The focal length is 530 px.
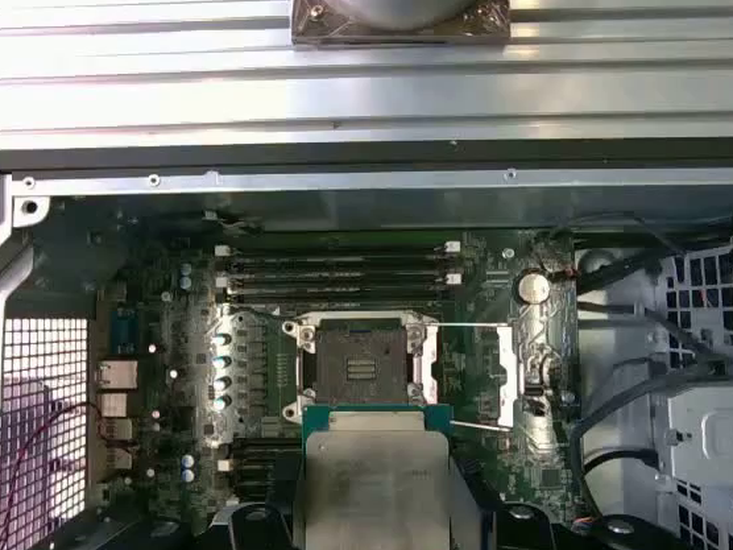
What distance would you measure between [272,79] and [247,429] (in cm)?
24.7

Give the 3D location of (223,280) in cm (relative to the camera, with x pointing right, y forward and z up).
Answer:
(-9.1, 33.0, -0.3)

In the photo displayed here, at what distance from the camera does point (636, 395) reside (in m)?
0.286

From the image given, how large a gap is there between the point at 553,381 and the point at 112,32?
397mm

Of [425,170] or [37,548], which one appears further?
[37,548]

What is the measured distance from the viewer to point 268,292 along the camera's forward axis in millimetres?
344

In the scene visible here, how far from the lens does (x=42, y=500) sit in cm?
25.6

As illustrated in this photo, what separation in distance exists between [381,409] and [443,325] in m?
0.182

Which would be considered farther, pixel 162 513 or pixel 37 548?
pixel 162 513

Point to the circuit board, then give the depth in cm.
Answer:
[166,284], 34.4 cm

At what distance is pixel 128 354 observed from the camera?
1.070ft

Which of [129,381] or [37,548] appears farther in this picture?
[129,381]

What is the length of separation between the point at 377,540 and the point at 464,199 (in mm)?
174

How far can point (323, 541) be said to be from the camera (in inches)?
6.08

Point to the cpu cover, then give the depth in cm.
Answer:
[475, 375], 34.4 cm

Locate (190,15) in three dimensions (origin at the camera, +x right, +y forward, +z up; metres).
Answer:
(-0.131, 0.381, 0.193)

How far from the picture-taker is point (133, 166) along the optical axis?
0.200 m

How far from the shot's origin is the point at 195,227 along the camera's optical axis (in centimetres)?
33.2

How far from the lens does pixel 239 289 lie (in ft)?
1.120
